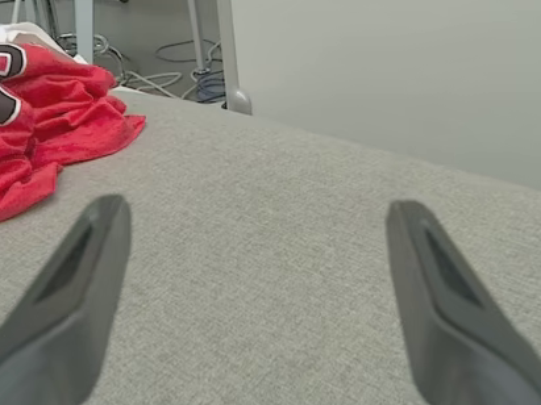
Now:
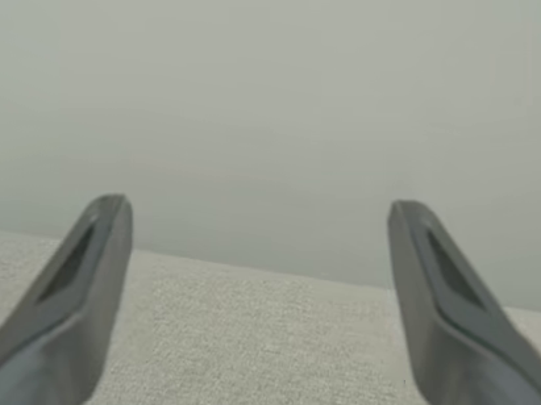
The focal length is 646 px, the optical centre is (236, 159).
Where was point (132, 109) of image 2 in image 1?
[499, 27]
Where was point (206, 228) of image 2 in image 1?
out of view
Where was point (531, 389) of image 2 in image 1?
on the gripper
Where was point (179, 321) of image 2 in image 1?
out of view
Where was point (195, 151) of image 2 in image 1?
out of view
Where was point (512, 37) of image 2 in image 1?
out of view
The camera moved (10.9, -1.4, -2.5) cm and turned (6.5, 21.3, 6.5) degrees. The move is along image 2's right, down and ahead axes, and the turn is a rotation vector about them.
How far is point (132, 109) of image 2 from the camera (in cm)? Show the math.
Same point in image 1: (499, 27)
Lens distortion: small
With the camera's turn undone = (499, 27) rotated by (-6.5, -21.3, -6.5) degrees = (233, 96)
Disparity in x = 233 - 132 = 101 px
Pixels from centre = 233 - 236 = -3 px
Depth = (focal length * move right - pixels from centre * move ahead) / disparity = (646 * 10.9 - (-3) * (-2.5)) / 101 = (7041.4 - 7.5) / 101 = 7033.9 / 101 = 69.6 cm
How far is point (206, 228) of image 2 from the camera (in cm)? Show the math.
Same point in image 1: out of view, so can't triangulate
Estimated depth ≈ 71.5 cm
